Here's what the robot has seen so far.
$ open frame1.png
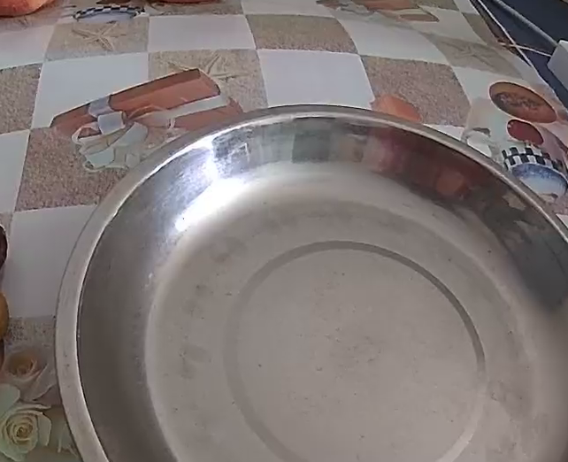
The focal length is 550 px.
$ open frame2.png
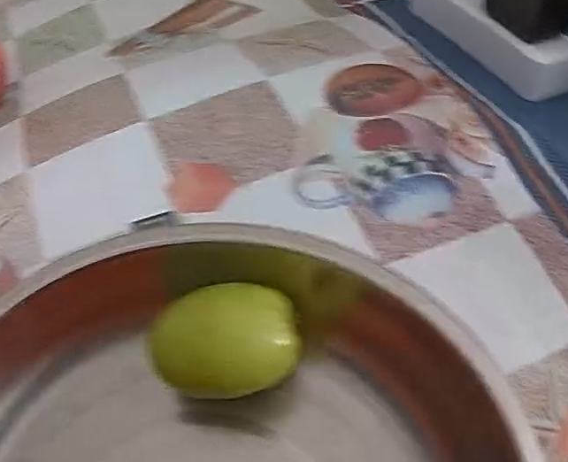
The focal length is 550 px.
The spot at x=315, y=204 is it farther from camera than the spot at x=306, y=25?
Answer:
No
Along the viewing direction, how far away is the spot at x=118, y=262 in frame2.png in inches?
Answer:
7.6in
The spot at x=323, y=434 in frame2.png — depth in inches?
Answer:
7.0in
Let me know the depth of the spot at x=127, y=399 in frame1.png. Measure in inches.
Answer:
7.1in
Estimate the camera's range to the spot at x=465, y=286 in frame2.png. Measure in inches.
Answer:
8.4in
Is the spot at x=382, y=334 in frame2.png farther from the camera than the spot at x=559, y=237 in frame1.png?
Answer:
No
